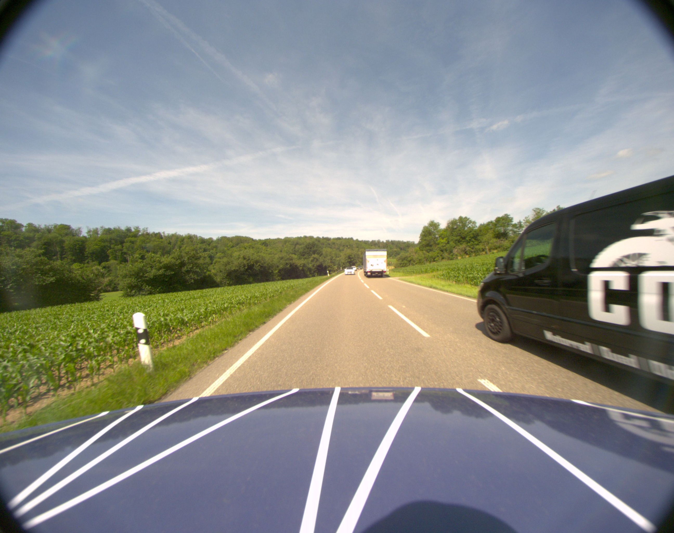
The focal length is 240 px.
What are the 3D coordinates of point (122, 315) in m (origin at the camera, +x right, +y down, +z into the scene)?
(-14.15, 3.04, 15.53)

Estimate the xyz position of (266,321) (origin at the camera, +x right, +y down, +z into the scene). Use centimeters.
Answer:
(-223, 160, 731)

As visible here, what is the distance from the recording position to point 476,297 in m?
10.4

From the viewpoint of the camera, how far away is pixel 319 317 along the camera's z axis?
784cm

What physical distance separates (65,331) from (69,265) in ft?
126

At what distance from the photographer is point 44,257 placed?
108 feet

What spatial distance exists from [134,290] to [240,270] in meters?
25.1

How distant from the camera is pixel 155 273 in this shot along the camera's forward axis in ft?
150

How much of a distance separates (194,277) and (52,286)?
19697mm

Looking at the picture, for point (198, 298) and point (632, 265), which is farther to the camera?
point (198, 298)

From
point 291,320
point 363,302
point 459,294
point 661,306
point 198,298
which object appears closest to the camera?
point 661,306

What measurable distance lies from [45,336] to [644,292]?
17.3 metres

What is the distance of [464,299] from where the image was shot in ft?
35.2

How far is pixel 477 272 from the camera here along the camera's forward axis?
64.5 ft

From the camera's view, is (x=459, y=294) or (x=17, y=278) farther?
(x=17, y=278)

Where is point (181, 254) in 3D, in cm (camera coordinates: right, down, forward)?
(-3483, -317, 5264)

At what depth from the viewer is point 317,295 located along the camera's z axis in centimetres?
1399

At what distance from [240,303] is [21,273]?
38675 mm

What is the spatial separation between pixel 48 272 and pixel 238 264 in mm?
32947

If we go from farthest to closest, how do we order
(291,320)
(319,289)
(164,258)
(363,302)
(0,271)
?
1. (164,258)
2. (0,271)
3. (319,289)
4. (363,302)
5. (291,320)

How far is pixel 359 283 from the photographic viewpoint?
72.5 ft

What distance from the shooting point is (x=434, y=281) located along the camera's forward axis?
67.9 ft

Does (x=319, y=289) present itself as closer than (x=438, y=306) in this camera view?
No
